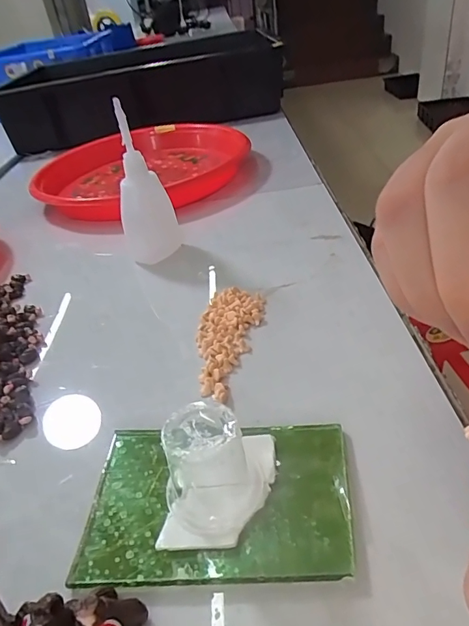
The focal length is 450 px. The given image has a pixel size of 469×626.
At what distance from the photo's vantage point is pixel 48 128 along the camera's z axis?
2.385 ft

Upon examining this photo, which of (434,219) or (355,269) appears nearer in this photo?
(434,219)

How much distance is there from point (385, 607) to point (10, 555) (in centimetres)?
14.1

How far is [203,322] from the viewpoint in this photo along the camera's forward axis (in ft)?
0.91

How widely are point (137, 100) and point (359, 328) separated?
59.4cm

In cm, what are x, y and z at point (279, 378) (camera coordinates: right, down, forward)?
(2.4, 3.5, 23.9)

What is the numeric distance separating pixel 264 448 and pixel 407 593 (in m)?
0.07

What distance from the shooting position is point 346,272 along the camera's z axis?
0.31 meters

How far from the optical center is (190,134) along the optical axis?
1.886ft

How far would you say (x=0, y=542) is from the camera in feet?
0.60

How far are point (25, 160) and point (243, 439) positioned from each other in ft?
2.04

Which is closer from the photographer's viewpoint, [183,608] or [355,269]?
[183,608]

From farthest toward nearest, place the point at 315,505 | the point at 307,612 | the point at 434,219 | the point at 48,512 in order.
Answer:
the point at 48,512, the point at 315,505, the point at 307,612, the point at 434,219

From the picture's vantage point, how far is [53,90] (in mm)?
633

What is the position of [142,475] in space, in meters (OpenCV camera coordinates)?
(-0.040, 0.070, 0.193)

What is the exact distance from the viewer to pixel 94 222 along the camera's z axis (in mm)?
447

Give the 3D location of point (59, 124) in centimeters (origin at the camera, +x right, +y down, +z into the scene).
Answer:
(-28.0, -30.2, 72.1)

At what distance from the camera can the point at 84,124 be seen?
0.74 meters

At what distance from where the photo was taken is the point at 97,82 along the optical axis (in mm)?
629

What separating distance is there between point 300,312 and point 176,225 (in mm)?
169

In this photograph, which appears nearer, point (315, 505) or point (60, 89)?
point (315, 505)

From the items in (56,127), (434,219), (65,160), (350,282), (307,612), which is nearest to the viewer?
(434,219)

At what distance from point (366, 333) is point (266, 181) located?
262 millimetres
